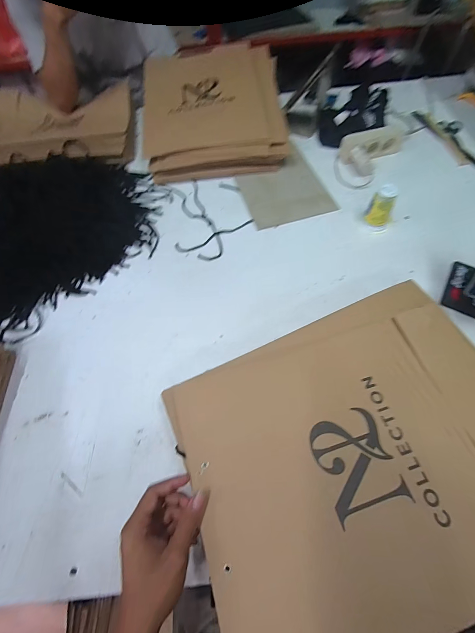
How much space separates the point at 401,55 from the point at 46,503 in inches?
84.19

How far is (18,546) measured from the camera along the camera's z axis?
1.287ft

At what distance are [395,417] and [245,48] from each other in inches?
43.36

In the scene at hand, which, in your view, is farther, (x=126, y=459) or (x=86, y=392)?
(x=86, y=392)

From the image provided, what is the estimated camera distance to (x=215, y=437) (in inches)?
14.66

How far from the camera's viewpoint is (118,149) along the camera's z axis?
2.509 ft

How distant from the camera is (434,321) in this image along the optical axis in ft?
1.412

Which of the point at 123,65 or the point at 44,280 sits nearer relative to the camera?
the point at 44,280

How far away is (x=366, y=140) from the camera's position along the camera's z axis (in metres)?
0.707

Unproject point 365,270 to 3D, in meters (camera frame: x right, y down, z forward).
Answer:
(0.270, -0.098, 0.588)

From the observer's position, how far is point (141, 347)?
20.70 inches

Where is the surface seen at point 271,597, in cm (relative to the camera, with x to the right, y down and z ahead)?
(3.6, 29.7, 29.5)

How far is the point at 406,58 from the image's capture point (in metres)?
1.374

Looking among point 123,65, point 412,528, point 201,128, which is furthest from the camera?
point 123,65

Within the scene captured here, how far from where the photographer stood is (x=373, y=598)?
288 mm

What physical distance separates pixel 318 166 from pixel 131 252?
0.550m

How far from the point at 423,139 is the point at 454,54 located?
0.825m

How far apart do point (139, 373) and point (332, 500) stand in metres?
0.355

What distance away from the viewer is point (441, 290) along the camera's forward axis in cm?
54.4

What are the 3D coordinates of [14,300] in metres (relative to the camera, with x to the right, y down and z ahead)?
(-0.451, -0.033, 0.564)

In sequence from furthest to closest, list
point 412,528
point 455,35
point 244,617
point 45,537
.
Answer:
point 455,35, point 45,537, point 412,528, point 244,617

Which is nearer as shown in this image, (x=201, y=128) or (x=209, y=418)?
(x=209, y=418)

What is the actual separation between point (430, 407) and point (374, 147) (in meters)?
0.660
